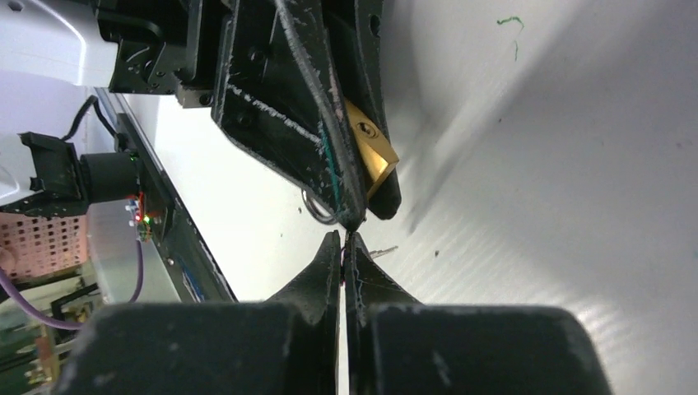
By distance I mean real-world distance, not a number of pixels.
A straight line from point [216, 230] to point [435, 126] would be 26.0 centimeters long.
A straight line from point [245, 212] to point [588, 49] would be 26.0 centimeters long.
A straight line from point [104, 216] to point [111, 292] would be 17.7 centimeters long.
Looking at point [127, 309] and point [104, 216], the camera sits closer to point [127, 309].
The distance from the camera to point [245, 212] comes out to 30.7 centimeters.
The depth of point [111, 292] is 75.5 centimeters.
